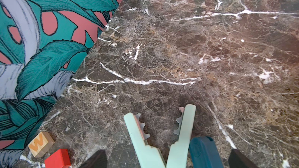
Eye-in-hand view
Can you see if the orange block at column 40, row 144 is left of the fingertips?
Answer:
yes
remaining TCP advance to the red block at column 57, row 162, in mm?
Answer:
70 mm
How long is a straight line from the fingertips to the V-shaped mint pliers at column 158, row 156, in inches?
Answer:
3.8 in
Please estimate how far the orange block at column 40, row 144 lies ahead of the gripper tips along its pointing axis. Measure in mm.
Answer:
94 mm
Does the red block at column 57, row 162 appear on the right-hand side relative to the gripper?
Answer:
no
